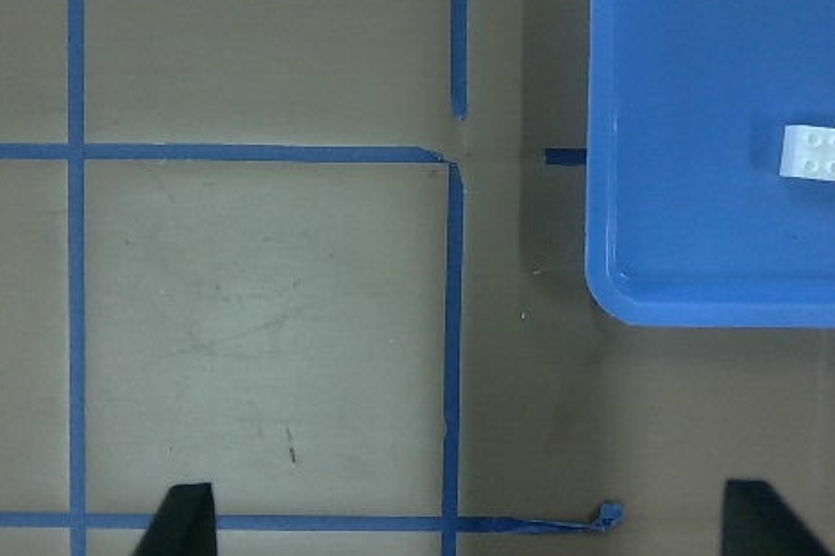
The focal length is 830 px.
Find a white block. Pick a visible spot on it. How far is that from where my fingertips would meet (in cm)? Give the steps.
Where the fingertips would meet: pixel (473, 490), depth ≈ 16.0 cm
White block: pixel (816, 152), depth ≈ 50.4 cm
Ahead = object depth − fingertip depth = 50.4 − 16.0 = 34.4 cm
Right of the fingertips ≈ 23.5 cm
Down from the fingertips ≈ -8.2 cm
Total distance = √(ahead² + right² + down²) = √(34.4² + 23.5² + (-8.2)²) = 42.5 cm
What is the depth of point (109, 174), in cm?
52.1
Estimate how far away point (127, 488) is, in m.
0.532
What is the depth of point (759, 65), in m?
0.520
